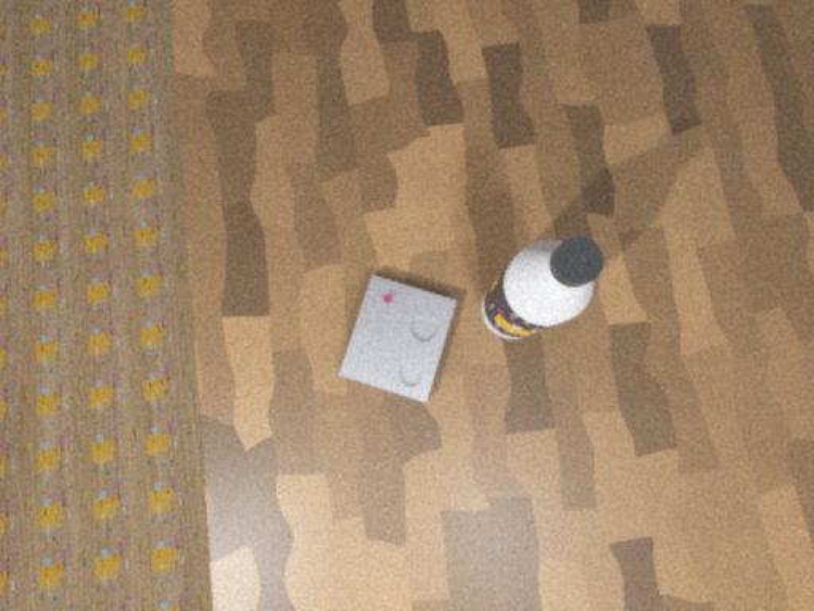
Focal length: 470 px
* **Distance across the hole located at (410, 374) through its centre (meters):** 0.022
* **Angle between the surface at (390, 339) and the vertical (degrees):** 90
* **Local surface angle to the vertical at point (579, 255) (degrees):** 90
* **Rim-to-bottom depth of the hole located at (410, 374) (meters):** 0.005
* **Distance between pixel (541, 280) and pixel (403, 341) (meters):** 0.173
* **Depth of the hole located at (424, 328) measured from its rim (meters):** 0.006
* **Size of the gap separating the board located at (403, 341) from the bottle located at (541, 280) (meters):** 0.027
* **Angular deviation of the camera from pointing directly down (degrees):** 9
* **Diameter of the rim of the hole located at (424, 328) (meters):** 0.027
